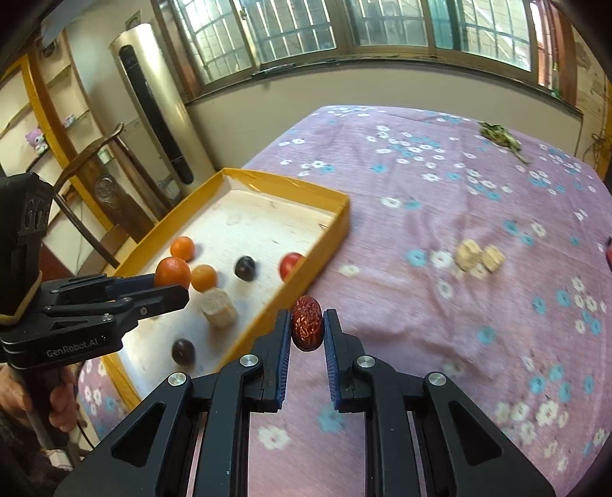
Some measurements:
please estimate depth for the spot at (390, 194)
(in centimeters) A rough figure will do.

30

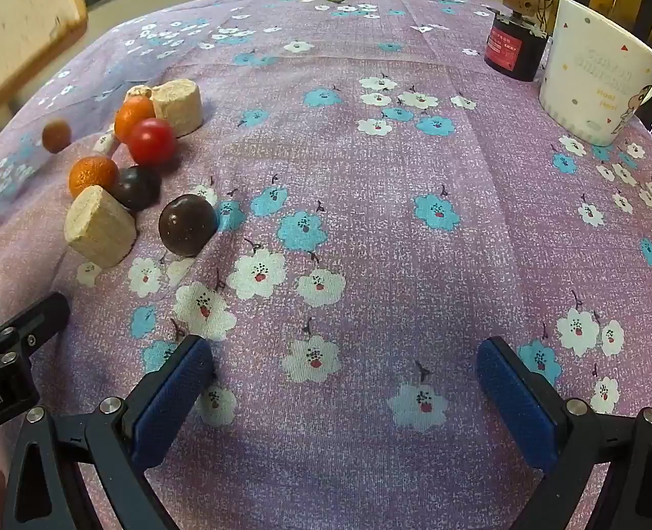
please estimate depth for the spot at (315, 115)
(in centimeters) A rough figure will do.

18

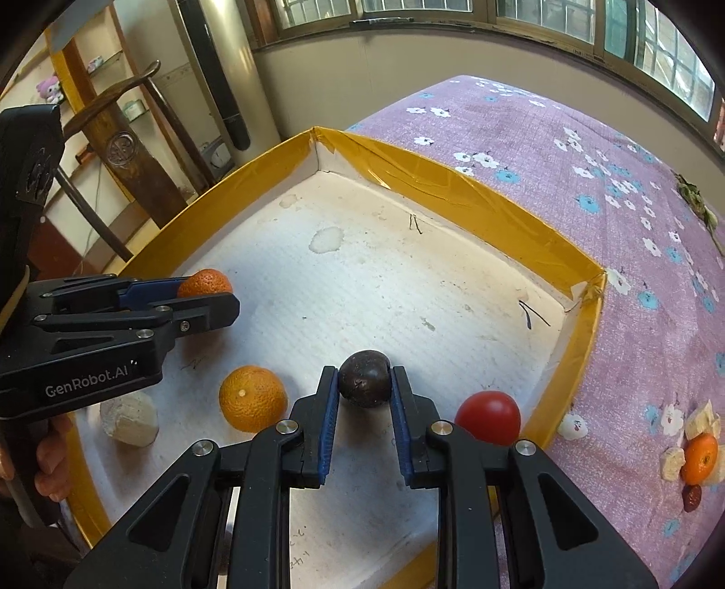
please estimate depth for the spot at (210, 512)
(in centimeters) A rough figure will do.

5

